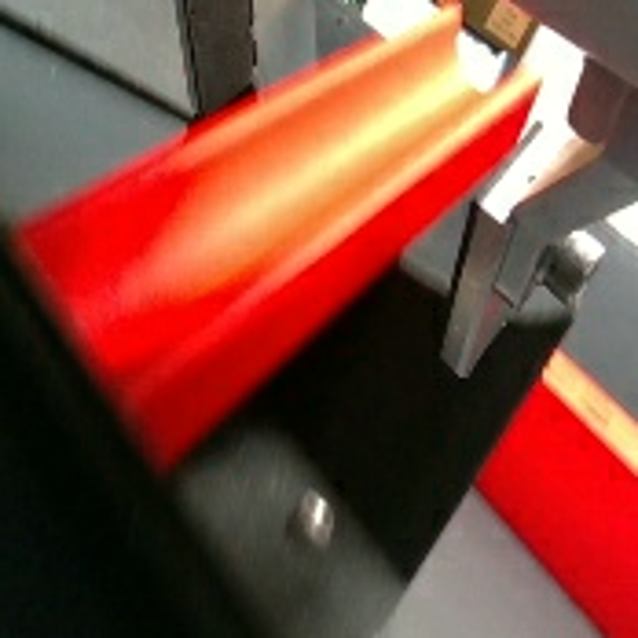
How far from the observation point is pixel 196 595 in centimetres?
5.9

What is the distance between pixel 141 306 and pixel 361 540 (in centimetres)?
7.7

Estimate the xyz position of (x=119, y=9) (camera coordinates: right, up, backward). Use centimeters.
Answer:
(-13.0, 15.1, -36.4)

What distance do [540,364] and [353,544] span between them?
57 mm

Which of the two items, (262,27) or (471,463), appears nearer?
(471,463)

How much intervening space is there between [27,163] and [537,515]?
0.233m

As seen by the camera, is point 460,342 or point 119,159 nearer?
point 460,342

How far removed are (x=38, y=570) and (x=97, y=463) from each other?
3.9 cm

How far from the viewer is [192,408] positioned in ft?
0.353

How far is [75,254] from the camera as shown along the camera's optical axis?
0.105 metres

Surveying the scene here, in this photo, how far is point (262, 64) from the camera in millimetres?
532

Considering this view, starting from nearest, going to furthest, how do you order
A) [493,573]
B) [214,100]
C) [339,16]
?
[214,100] < [493,573] < [339,16]

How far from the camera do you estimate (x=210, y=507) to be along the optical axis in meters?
0.121

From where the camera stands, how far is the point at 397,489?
152 millimetres

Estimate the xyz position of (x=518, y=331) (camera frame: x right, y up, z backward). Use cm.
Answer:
(4.8, -0.2, -13.9)

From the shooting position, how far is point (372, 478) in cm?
15.5

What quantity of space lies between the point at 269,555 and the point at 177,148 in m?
0.068

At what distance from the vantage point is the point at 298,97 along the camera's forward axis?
5.81 inches

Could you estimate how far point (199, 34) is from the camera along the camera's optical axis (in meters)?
0.146

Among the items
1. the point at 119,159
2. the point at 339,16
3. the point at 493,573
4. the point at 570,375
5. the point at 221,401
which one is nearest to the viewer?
the point at 221,401

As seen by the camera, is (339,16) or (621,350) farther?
(339,16)

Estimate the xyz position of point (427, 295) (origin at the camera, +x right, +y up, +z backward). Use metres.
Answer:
(0.028, 0.005, -0.149)
